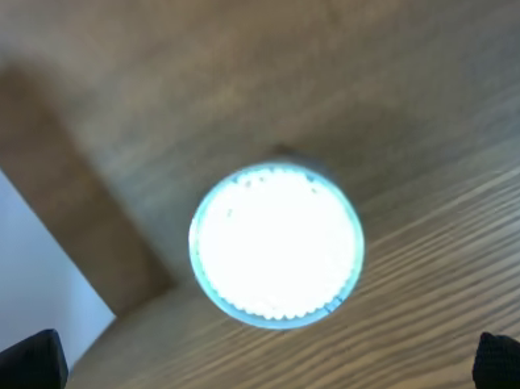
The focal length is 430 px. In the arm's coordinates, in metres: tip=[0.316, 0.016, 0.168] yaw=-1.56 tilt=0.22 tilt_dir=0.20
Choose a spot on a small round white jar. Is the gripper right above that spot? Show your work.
Small round white jar: pixel (277, 243)
Spot straight below the gripper: (290, 225)
Error right in the picture ≈ -0.006 m
Error up in the picture ≈ -0.008 m
Picture right, in the arm's axes = (cos(yaw), sin(yaw)) = (cos(-1.56), sin(-1.56)) = (0.011, -1.000)
Picture up, in the arm's axes = (-sin(yaw), cos(yaw)) = (1.000, 0.011)
Move = error right · picture right + error up · picture up = -0.006 · (0.011, -1.000) + (-0.008) · (1.000, 0.011) = (-0.008, 0.006) m
Goal = tip + move = (0.316, 0.016) + (-0.008, 0.006) = (0.308, 0.022) m
Length of the move = √((-0.008)² + 0.006²) = 0.010 m
Lined up (within 0.02 m)? 0.010 < 0.02, so yes
